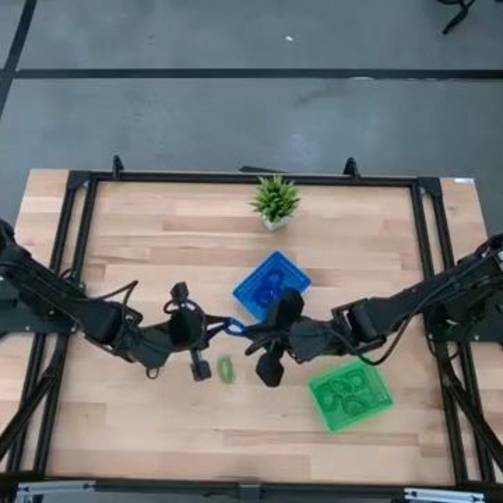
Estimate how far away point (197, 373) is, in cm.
79.3
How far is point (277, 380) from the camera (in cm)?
78.1
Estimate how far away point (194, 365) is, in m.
0.800
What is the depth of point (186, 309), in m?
0.765
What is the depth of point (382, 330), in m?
0.714
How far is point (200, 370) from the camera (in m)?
0.792
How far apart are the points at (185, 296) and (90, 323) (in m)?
0.172
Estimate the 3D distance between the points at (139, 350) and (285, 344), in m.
0.260
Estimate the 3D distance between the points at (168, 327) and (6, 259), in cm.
28.3
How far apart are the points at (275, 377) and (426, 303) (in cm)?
28.1
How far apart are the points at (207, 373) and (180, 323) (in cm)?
10.6
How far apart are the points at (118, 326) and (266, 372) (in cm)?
26.6
